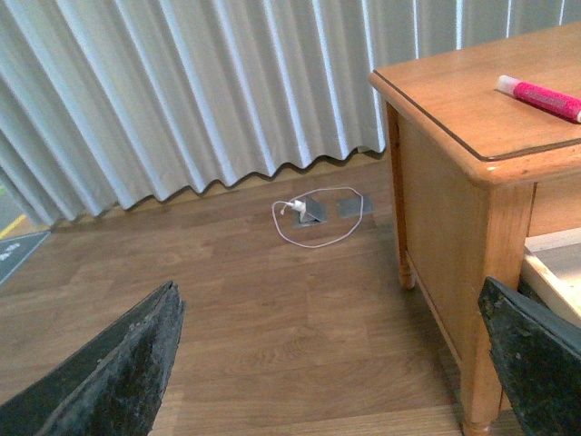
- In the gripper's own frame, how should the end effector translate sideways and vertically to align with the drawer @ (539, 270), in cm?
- Right 22.6 centimetres, down 13.8 centimetres.
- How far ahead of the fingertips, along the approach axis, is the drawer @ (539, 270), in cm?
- About 19.3 centimetres.
